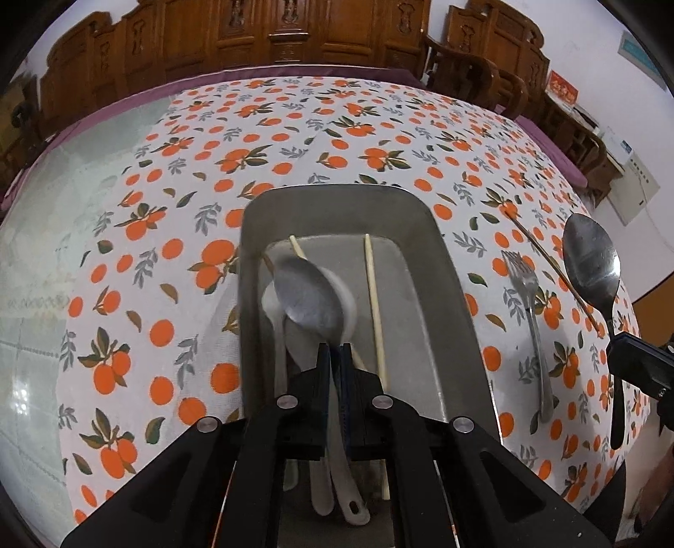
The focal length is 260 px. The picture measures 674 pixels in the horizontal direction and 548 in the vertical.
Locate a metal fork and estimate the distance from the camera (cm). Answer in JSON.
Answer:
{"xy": [538, 356], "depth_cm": 18.0}

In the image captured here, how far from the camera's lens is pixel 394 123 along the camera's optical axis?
1.067 ft

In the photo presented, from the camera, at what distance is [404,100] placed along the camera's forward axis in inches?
15.26

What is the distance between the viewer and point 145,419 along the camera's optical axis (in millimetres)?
126

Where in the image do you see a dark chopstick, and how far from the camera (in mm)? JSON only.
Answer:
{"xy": [552, 261], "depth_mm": 240}

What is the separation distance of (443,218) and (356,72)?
0.901 m

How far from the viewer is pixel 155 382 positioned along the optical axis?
0.139 metres

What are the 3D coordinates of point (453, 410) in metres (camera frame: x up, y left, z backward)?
(-0.082, -0.078, -0.147)

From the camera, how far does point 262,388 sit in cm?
14.0

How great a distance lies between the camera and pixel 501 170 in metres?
0.315

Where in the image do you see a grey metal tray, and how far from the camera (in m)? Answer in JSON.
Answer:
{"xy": [446, 269], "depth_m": 0.150}

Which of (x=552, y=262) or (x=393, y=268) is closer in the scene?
(x=393, y=268)

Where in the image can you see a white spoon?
[343, 295]

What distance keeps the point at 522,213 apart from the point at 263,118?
14.93 inches

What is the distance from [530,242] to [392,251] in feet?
0.644

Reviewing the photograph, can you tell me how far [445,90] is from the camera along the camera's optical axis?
671mm

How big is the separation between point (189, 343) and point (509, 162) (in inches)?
20.07

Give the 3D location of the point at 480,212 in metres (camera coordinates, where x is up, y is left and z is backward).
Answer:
(0.084, -0.163, -0.253)

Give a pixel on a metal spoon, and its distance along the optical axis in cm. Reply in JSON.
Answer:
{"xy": [309, 297], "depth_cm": 14.6}

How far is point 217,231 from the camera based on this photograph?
0.201 metres

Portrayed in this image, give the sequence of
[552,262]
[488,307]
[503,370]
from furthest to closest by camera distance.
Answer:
[552,262] > [488,307] > [503,370]
